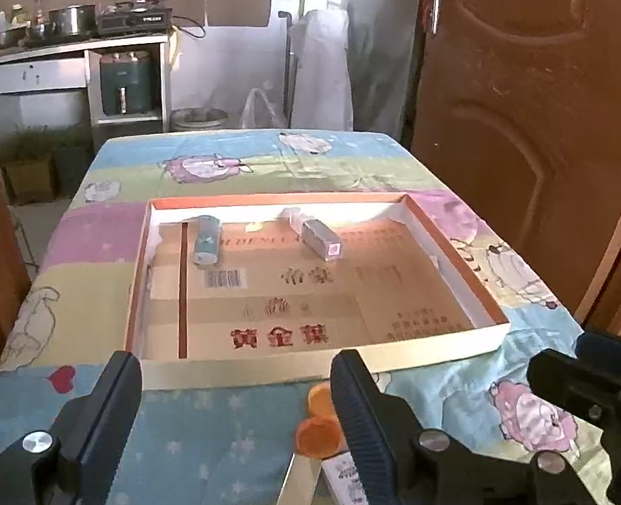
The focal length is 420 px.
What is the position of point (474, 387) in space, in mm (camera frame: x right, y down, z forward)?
(131, 104, 298)

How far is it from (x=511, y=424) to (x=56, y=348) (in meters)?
0.352

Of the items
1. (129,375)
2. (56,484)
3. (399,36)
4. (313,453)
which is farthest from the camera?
(399,36)

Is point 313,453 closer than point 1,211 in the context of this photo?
Yes

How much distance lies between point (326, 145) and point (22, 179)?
164.9cm

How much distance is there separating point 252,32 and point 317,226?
75.64 inches

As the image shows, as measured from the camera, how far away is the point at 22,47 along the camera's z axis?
1.277m

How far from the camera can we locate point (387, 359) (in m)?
0.296

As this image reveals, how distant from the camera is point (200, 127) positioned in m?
1.832

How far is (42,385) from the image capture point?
0.798 ft

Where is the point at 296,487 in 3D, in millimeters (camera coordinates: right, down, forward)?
(-4, 133, 211)

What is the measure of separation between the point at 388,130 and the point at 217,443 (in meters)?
1.518

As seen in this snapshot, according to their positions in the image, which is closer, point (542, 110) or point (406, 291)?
point (406, 291)

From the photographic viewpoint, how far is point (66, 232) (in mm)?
402

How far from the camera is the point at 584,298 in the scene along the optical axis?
626mm

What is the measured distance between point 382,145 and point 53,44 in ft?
4.748

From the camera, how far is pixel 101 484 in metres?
0.069

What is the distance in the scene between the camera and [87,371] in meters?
0.263

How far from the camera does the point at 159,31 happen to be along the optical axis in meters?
1.435

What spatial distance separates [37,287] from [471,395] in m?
0.384

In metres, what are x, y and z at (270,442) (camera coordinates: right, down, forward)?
(-0.022, 0.121, 0.246)

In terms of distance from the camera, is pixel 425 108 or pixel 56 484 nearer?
pixel 56 484

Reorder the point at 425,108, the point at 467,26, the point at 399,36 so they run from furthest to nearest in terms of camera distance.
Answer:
the point at 399,36 → the point at 425,108 → the point at 467,26
